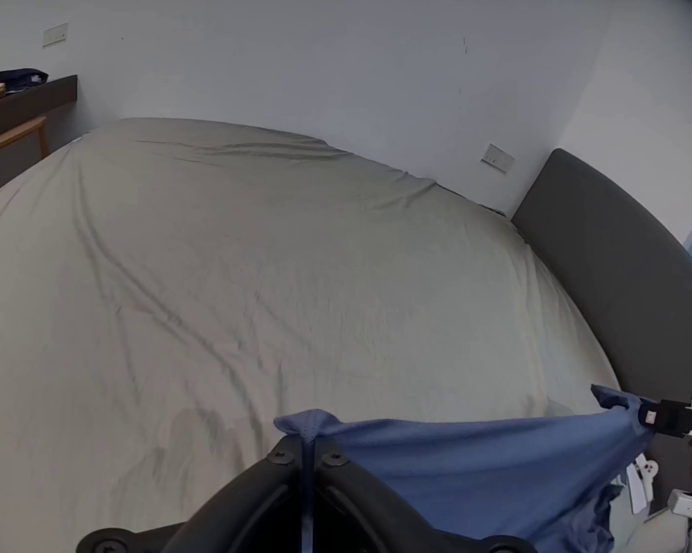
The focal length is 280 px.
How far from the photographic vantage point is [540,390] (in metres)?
0.459

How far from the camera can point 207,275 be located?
381 millimetres

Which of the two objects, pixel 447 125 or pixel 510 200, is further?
pixel 510 200

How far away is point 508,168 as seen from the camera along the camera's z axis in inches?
48.37

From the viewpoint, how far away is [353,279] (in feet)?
1.602

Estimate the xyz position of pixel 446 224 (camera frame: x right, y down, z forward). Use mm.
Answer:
(331, -176, 888)

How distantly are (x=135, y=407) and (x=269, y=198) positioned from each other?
20.05 inches

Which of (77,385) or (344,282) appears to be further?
(344,282)

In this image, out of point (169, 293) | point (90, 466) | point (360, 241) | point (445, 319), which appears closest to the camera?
point (90, 466)

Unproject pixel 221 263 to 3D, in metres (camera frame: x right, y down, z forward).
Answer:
(-0.191, -0.024, 0.409)

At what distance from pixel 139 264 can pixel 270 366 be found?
25.8 centimetres

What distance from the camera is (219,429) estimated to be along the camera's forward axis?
0.233 m

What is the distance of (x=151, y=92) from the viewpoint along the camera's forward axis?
851 millimetres

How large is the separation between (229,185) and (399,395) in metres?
0.570

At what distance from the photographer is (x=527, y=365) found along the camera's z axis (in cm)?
49.9

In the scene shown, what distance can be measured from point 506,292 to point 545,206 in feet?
2.613

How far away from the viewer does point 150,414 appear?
0.699 ft

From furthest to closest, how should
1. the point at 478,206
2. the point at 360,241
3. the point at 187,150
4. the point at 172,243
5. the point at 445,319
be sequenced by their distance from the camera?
the point at 478,206 > the point at 187,150 > the point at 360,241 > the point at 445,319 > the point at 172,243

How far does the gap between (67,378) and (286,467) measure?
0.314 m

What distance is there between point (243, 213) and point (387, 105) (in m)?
0.864

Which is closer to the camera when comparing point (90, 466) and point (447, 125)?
point (90, 466)

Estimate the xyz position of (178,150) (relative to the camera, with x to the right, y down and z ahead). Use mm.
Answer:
(-481, -397, 697)

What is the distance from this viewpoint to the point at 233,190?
23.35 inches
